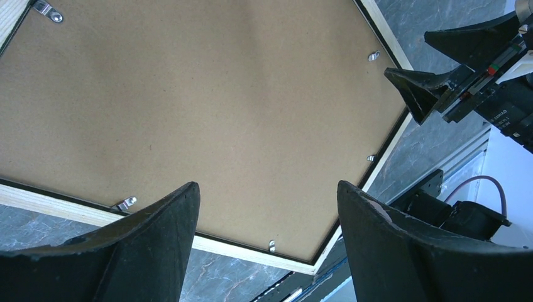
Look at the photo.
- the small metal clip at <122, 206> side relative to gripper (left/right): left
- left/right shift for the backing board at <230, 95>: left: 4 centimetres
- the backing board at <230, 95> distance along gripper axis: 13 centimetres
